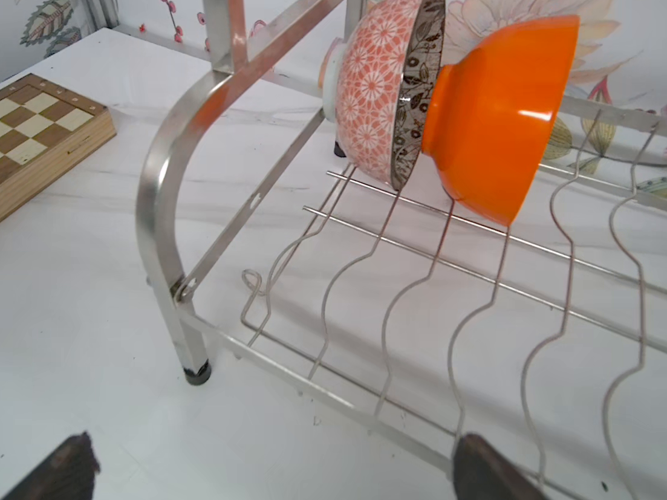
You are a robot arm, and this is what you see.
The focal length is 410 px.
From the camera's viewpoint, the farther of point <110, 156> and point <146, 476> is point <110, 156>.
Looking through the camera, point <394, 26> is about 0.22 metres away.
Measured point to point, point <146, 476> and point <387, 311> are 0.17 metres apart.
The distance from the camera to point <430, 29> is 0.25 metres.
Measured point to point, point <394, 26> and point <110, 156> are 0.27 metres apart.
Of point <597, 83> and point <387, 311>, the more distant from the viewpoint is point <597, 83>.
